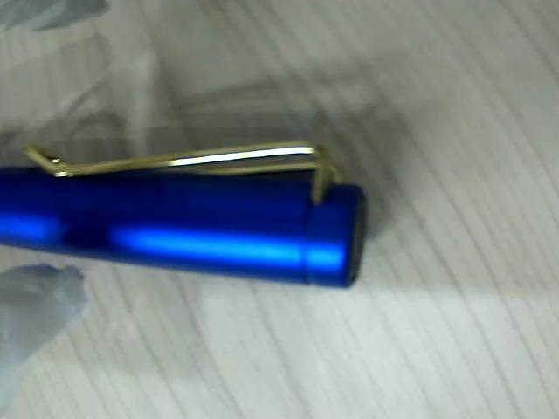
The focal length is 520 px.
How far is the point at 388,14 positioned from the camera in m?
0.06

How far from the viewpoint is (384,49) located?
6.2 centimetres

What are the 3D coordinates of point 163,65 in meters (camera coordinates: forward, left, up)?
(0.070, 0.020, 0.023)

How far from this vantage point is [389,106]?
6.3 cm

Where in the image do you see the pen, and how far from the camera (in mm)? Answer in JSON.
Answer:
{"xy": [200, 230], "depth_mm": 57}

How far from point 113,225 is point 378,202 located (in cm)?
3.3

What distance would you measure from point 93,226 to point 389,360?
0.136ft

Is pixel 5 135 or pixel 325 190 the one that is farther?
pixel 5 135

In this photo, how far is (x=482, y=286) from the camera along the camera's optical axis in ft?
0.20

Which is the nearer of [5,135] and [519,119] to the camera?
[519,119]

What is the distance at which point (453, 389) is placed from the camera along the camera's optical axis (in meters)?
0.06

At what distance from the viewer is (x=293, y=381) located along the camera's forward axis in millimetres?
67

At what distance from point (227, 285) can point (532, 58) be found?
5.1 cm

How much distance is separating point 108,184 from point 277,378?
0.03m

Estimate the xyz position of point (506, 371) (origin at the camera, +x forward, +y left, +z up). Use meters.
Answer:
(0.061, -0.026, -0.020)

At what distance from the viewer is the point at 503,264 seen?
0.06 m

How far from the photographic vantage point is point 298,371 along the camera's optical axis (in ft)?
0.22
